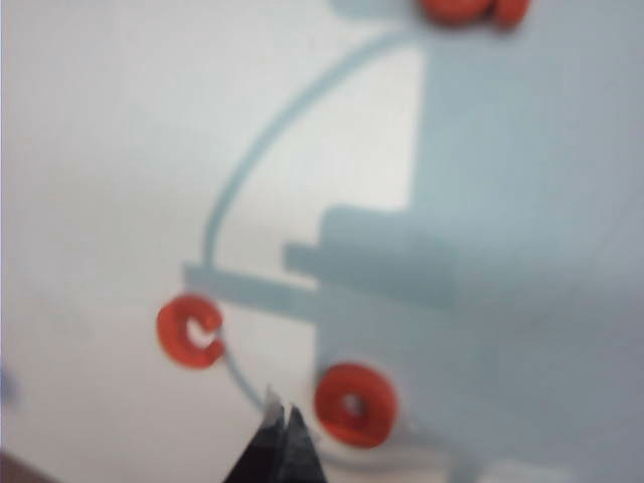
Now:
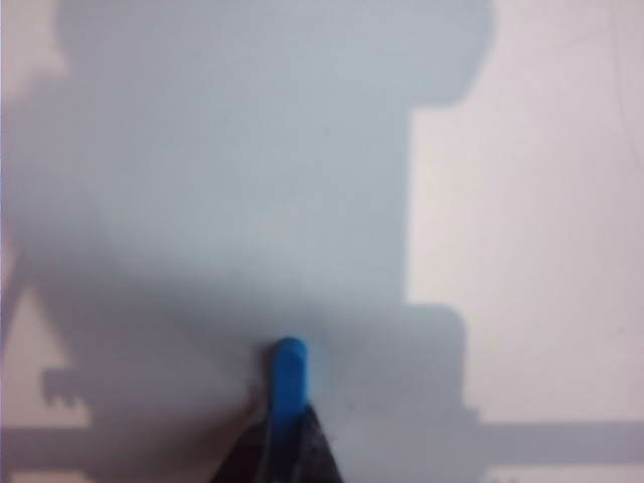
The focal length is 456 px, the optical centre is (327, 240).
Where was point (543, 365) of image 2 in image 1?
out of view
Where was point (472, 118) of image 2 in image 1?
out of view
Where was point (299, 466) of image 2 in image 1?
on the gripper
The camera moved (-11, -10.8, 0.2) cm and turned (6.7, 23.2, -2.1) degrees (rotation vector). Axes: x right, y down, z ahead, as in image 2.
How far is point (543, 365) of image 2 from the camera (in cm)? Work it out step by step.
Match in image 1: out of view, so can't triangulate
Estimated depth ≈ 8.7 cm
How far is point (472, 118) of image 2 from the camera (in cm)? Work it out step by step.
Match in image 1: out of view, so can't triangulate
Estimated depth ≈ 7.7 cm
